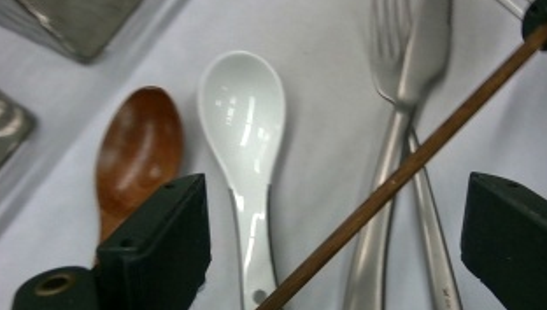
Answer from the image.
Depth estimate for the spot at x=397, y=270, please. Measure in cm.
16.5
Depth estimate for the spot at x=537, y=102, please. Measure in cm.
18.5
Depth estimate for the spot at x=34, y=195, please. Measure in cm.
20.1
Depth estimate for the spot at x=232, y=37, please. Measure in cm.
22.3
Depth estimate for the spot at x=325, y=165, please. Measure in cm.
18.8
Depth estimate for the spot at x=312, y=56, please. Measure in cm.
21.2
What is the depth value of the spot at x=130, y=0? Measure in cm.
22.9
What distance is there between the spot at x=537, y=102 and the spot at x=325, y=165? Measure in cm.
11.5
